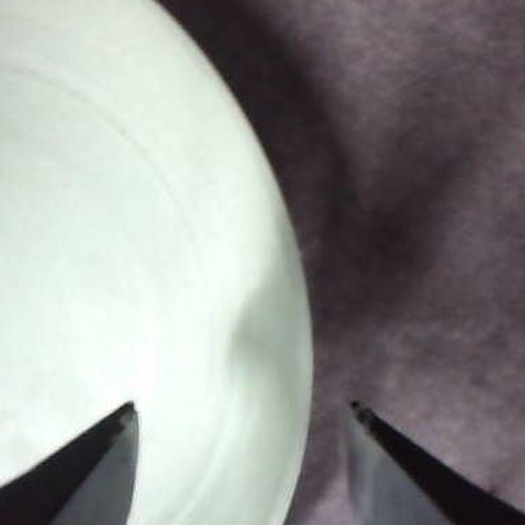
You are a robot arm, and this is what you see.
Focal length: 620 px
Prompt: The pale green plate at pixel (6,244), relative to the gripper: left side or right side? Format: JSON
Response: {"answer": "left"}

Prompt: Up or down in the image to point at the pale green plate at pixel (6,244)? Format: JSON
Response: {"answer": "up"}

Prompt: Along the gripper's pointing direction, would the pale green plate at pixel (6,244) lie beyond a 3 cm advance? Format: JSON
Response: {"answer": true}

